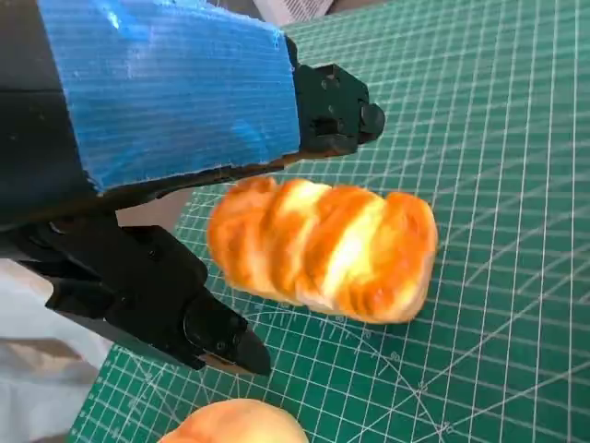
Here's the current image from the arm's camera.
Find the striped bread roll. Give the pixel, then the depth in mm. (324, 249), 150mm
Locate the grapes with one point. not visible
